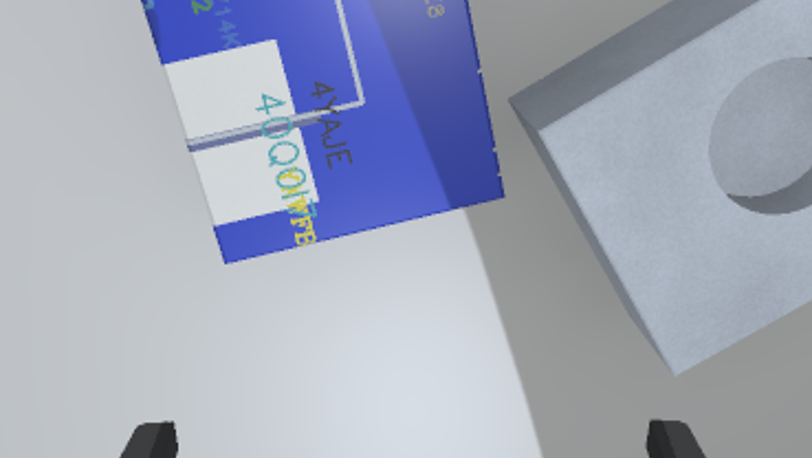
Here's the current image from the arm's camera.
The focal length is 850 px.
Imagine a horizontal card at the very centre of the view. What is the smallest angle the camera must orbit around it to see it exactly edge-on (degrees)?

68°

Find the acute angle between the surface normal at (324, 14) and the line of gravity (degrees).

0°

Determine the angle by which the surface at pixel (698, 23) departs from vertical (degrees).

1°

